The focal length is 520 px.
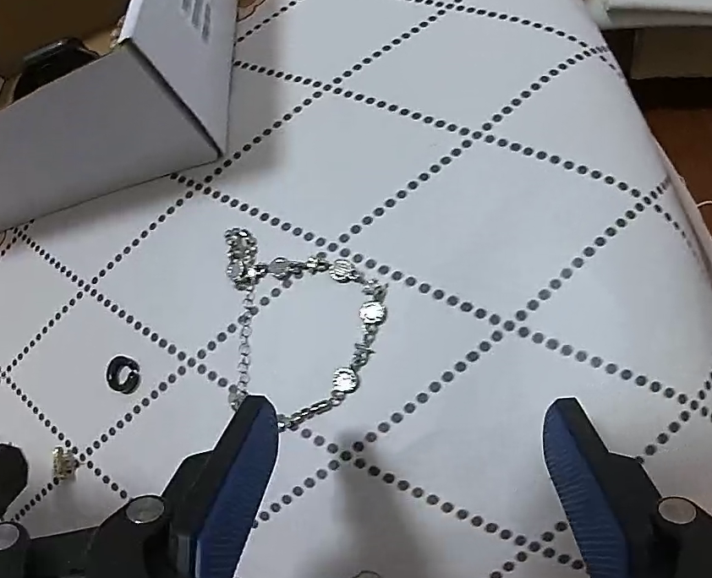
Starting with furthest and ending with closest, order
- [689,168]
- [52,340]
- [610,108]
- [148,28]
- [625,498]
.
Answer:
[689,168], [52,340], [610,108], [148,28], [625,498]

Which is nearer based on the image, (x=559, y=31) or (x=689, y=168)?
(x=559, y=31)

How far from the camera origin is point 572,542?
128mm

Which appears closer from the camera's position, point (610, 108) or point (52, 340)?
point (610, 108)

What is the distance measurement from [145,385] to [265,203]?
0.258 ft

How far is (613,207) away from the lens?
15.1 cm

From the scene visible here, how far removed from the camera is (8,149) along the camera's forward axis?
0.159 meters

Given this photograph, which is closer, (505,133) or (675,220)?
(675,220)

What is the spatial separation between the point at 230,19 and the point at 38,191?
0.369ft

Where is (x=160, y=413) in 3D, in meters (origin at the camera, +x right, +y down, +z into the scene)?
(-0.069, 0.043, 0.170)

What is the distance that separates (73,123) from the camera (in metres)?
0.157

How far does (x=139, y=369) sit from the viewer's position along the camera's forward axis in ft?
0.581

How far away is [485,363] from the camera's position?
0.149m

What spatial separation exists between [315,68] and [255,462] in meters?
0.159

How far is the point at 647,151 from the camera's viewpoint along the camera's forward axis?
155 mm

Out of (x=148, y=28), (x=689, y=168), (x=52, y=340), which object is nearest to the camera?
(x=148, y=28)

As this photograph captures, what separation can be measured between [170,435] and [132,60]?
0.400ft

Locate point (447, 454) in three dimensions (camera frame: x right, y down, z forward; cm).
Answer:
(2.6, 4.8, 14.5)

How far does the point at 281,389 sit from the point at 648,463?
11.4 cm

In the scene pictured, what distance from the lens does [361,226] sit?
0.172 meters

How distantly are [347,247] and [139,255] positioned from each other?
84mm

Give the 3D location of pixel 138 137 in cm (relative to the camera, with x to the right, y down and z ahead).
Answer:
(-8.0, -5.4, 17.2)

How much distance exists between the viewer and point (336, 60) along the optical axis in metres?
0.196
